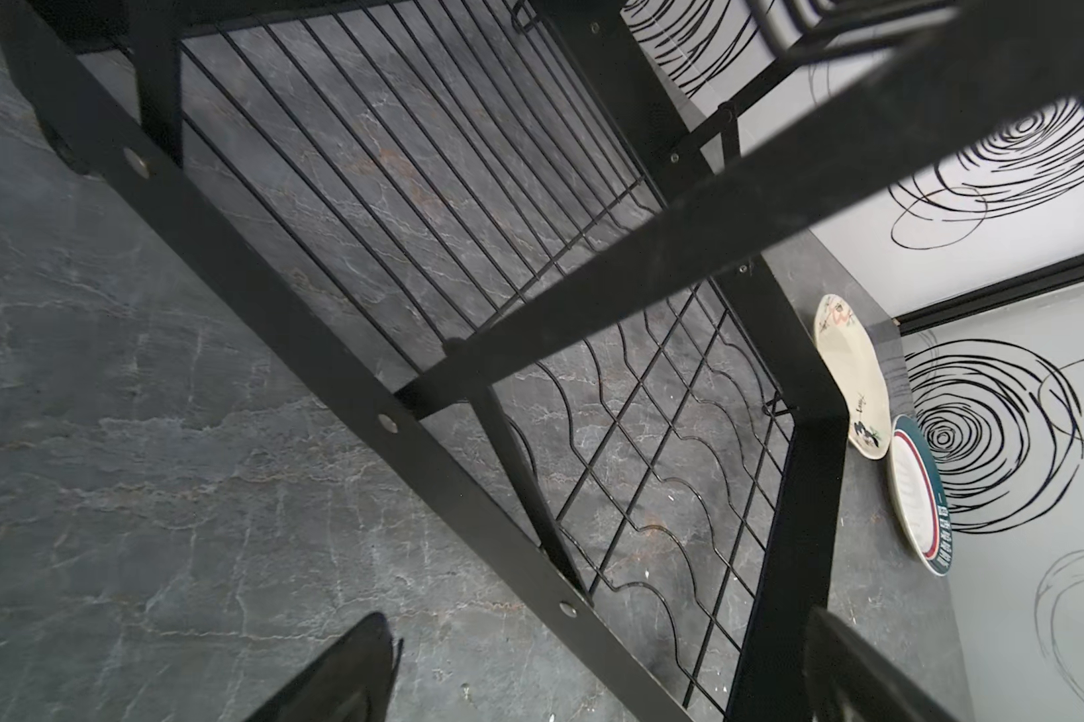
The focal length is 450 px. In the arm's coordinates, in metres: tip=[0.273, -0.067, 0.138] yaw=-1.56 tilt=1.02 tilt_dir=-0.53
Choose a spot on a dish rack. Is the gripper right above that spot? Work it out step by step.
Dish rack: at (414, 161)
Going straight down, the gripper lands at: (395, 598)
Error right in the image: about -0.023 m, ignoring height (the point only appears right of the landing spot because of the viewpoint)
Error up in the image: about 0.201 m
Image right, in the arm's axes = (cos(yaw), sin(yaw)) = (cos(-1.56), sin(-1.56)) = (0.011, -1.000)
Image up, in the arm's axes = (-sin(yaw), cos(yaw)) = (1.000, 0.011)
Move = error right * image right + error up * image up = -0.023 * (0.011, -1.000) + 0.201 * (1.000, 0.011) = (0.201, 0.025) m
Target = tip + move = (0.273, -0.067) + (0.201, 0.025) = (0.474, -0.042) m
Length of the move = sqrt(0.201^2 + 0.025^2) = 0.203 m
Lined up (within 0.02 m)? 0.203 >= 0.02, so no
